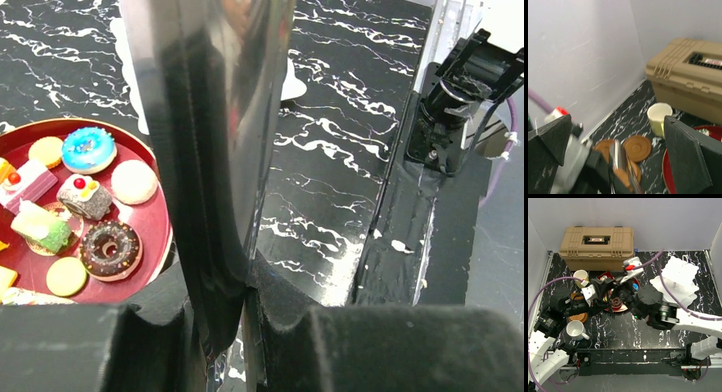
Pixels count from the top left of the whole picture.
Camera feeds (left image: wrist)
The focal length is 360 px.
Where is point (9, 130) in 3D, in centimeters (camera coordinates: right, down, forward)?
(-35.9, -9.3, 47.0)

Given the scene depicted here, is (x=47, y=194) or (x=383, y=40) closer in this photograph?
(x=47, y=194)

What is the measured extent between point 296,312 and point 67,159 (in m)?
0.441

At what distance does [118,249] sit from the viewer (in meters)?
0.381

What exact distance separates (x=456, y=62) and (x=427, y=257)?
237mm

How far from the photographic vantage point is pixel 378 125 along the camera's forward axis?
0.534 m

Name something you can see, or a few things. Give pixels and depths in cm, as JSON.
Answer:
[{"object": "blue doughnut", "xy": [89, 148], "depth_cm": 43.4}, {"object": "big dark-red tray", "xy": [148, 225], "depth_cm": 42.7}, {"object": "chocolate doughnut", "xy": [110, 249], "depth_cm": 38.6}]

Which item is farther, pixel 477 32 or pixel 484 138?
pixel 484 138

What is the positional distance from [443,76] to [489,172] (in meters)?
0.150

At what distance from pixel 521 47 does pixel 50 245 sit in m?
0.556

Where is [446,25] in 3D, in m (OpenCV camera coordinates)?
(0.323, -0.301, 0.650)

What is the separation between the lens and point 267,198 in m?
0.463

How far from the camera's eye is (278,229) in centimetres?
44.5

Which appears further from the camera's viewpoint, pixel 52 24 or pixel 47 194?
pixel 52 24

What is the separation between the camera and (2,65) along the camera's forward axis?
522 millimetres

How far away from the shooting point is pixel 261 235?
439mm

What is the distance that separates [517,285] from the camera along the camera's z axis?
1.456 feet

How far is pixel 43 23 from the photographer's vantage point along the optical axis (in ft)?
1.871
